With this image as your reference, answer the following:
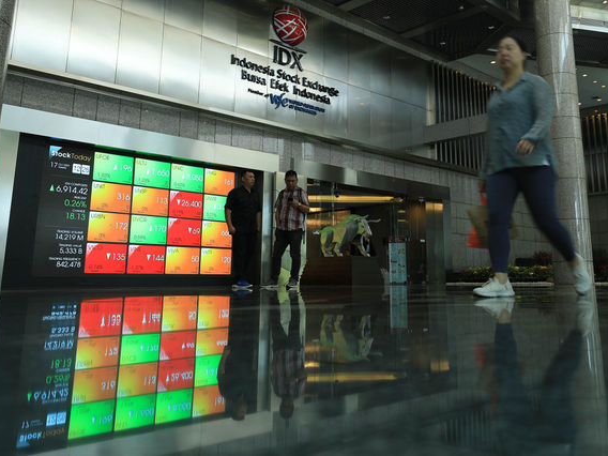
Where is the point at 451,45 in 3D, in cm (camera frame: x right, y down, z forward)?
(506, -627, 1516)

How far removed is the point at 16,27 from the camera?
8.30m

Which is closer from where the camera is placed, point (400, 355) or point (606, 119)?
point (400, 355)

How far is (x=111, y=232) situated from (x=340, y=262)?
5012 mm

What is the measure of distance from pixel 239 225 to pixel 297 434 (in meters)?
6.37

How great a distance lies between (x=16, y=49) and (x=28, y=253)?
3707 mm

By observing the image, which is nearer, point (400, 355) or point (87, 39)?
point (400, 355)

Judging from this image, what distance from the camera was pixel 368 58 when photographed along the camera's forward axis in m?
13.7

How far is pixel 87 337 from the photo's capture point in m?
1.58

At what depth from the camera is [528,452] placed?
482 millimetres

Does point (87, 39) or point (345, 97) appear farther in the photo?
point (345, 97)

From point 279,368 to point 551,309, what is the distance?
2.18 m

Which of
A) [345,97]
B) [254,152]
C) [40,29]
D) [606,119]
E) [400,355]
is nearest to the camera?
[400,355]

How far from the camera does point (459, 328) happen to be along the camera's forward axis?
72.1 inches

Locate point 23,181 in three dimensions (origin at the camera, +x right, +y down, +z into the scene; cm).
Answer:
(-516, -86, 839)

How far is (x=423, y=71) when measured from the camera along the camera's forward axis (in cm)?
1553

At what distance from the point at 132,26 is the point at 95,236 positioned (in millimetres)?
4477

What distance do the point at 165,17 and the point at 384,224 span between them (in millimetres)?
8813

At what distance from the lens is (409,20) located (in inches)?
533

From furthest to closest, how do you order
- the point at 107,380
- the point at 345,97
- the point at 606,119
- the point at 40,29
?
the point at 606,119
the point at 345,97
the point at 40,29
the point at 107,380

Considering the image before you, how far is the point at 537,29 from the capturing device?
10.0m

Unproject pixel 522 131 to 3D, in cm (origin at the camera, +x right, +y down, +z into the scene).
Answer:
(161, -71, 323)

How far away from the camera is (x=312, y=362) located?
113 centimetres
